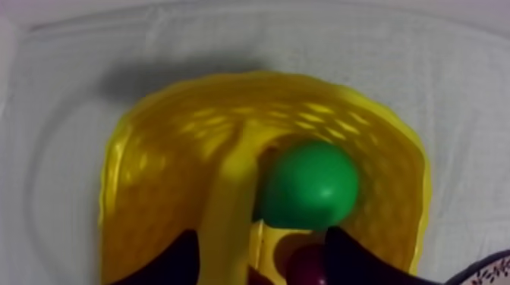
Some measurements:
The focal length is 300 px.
(1) How broad is the green pear located at column 311, row 186? No need to be exact.
Solution: 0.07 m
(2) Based on this photo, what's the distance between the yellow basket located at column 152, row 167 and the green pear located at column 311, row 186? No need to be exact.
Solution: ~0.12 m
(3) Camera distance of the small red fruit located at column 307, row 267? No need to be exact.
Solution: It's about 0.22 m away.
(4) How far away from the viewer does the yellow basket located at column 152, row 167 sit? No need to be exact.
Solution: It's roughly 0.20 m from the lens.
